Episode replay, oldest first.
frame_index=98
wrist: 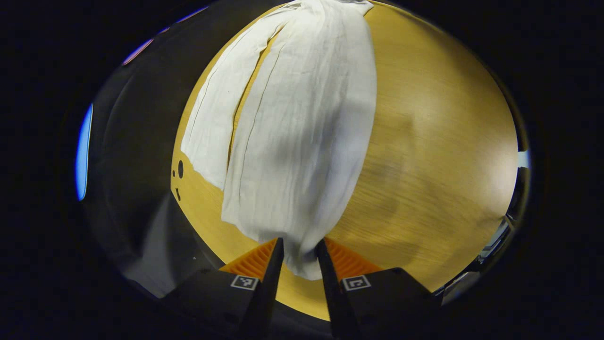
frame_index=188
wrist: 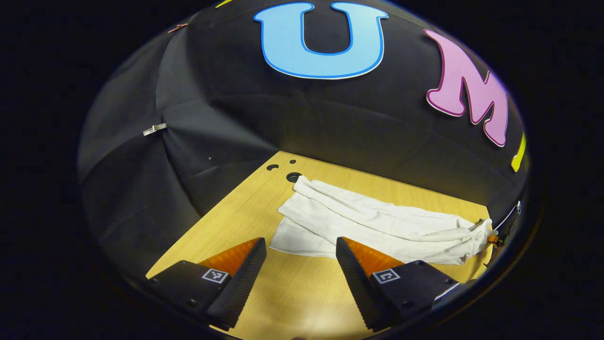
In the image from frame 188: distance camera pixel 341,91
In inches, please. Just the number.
12
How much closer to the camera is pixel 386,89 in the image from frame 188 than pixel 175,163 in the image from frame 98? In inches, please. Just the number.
5
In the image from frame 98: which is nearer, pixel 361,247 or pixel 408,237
pixel 408,237
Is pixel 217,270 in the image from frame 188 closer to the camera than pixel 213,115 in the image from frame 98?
Yes.
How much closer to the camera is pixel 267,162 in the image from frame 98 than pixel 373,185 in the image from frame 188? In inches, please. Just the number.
12
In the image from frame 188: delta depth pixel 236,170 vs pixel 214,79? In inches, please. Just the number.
11
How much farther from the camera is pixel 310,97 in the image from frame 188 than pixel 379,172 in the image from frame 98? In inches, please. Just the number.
9
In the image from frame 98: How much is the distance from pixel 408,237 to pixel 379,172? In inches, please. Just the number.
3
